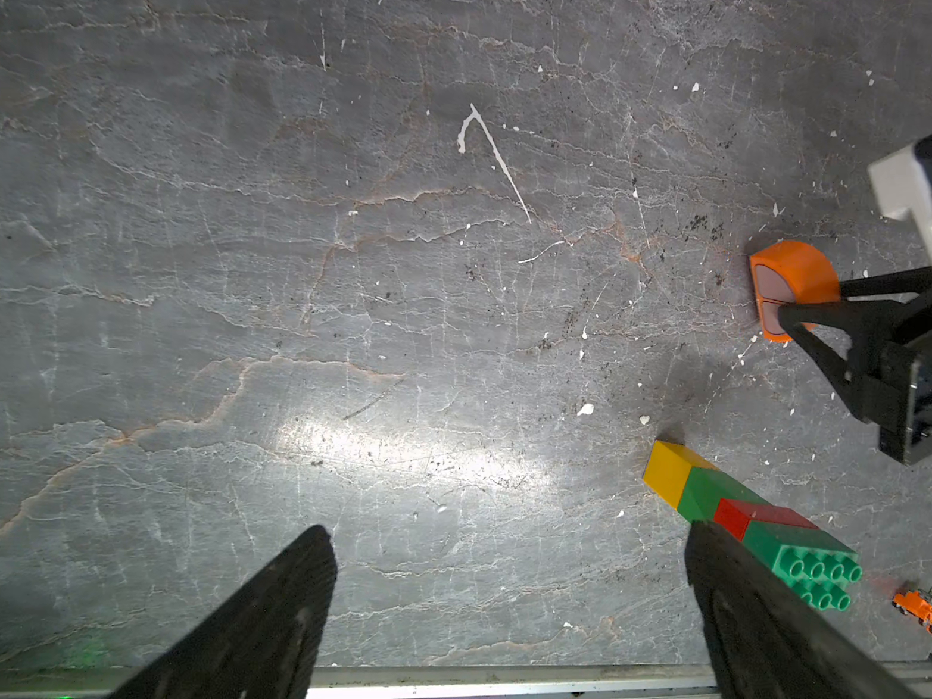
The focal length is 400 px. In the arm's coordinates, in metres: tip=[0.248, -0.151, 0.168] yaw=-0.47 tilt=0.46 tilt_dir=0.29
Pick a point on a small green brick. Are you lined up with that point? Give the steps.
Small green brick: pixel (711, 486)
Where the gripper would land: (425, 376)
Error right in the picture ≈ 0.167 m
Error up in the picture ≈ -0.068 m
Picture right, in the arm's axes = (cos(yaw), sin(yaw)) = (cos(-0.47), sin(-0.47)) = (0.892, -0.453)
Picture up, in the arm's axes = (-sin(yaw), cos(yaw)) = (0.453, 0.892)
Move = error right * picture right + error up * picture up = 0.167 * (0.892, -0.453) + (-0.068) * (0.453, 0.892) = (0.118, -0.136) m
Goal = tip + move = (0.248, -0.151) + (0.118, -0.136) = (0.366, -0.287) m
Length of the move = sqrt(0.118^2 + (-0.136)^2) = 0.180 m
Lined up (within 0.02 m)? 0.180 >= 0.02, so no
